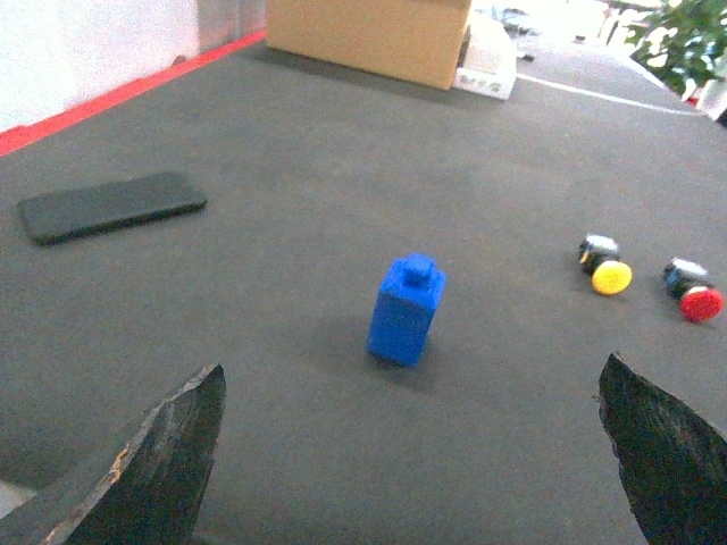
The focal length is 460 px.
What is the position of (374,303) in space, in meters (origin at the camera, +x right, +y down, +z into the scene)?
(-0.002, 0.021, 0.452)

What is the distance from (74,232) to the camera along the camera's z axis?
44.6 centimetres

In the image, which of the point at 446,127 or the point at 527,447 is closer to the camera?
the point at 527,447

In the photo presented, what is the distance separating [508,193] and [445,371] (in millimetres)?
405

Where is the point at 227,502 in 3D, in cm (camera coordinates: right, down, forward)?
(-9.4, 14.1, 29.0)

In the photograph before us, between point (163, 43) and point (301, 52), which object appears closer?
point (163, 43)

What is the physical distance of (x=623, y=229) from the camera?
67.1 centimetres

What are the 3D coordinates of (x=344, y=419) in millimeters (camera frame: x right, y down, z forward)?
(-24, 105, 347)

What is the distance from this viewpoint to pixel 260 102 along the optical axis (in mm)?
834

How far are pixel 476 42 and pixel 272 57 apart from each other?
478mm

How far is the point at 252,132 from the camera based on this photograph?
2.385 ft

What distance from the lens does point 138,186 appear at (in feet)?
1.716

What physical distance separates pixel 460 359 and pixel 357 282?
0.133 m

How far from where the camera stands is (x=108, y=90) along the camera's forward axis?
77.3 cm

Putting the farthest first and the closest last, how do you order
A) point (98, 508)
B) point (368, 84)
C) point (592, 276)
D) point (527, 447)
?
point (368, 84)
point (592, 276)
point (527, 447)
point (98, 508)

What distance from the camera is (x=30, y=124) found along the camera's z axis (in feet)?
2.087

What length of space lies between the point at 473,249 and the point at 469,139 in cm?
39.1

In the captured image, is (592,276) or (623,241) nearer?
(592,276)

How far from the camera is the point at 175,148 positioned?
2.094ft

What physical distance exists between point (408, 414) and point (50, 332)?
0.292 meters

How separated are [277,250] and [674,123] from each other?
124.9 centimetres

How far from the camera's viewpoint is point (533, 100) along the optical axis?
1.174 meters

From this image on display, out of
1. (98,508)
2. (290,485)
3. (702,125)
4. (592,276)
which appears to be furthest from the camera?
(702,125)
